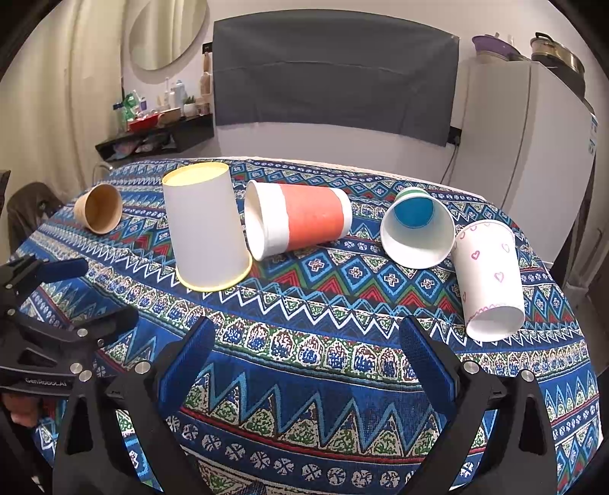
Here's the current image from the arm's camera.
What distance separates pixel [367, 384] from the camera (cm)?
13.1 cm, roughly.
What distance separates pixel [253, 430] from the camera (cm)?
10.4 cm, roughly.
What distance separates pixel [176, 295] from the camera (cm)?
18.0 cm, roughly.
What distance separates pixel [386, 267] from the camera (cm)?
22.1 cm, roughly.
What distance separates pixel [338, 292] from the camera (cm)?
19.4 cm, roughly.
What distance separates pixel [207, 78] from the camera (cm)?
87.3 cm, roughly.
